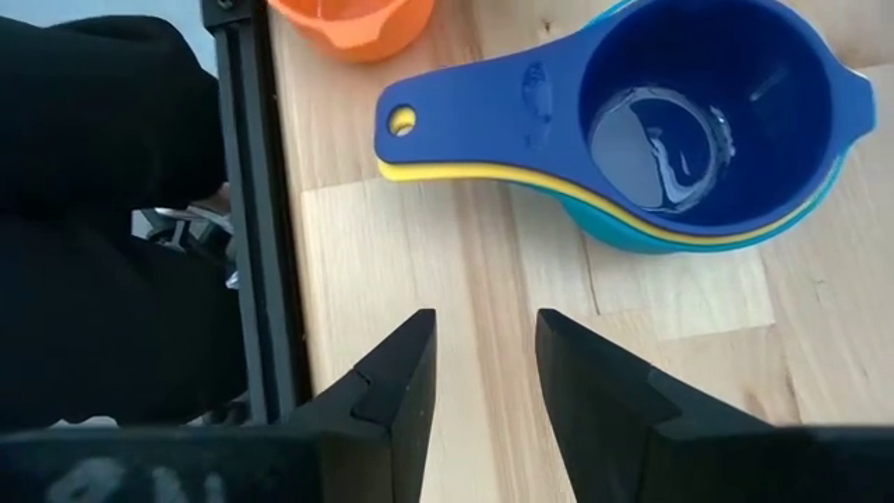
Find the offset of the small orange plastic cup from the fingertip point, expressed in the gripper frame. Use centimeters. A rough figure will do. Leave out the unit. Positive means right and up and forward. [-4, 7, 10]
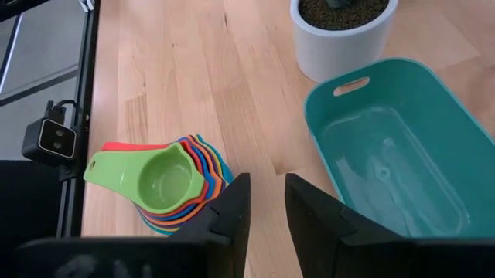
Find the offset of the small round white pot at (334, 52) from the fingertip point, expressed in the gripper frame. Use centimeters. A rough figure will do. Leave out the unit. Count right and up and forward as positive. [7, 5, 15]
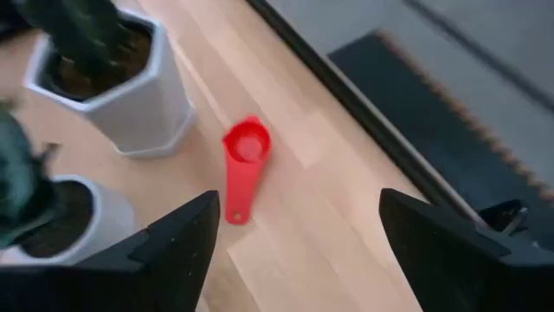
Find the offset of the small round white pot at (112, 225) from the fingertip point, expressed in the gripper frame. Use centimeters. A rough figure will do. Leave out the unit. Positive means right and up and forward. [-19, -12, 16]
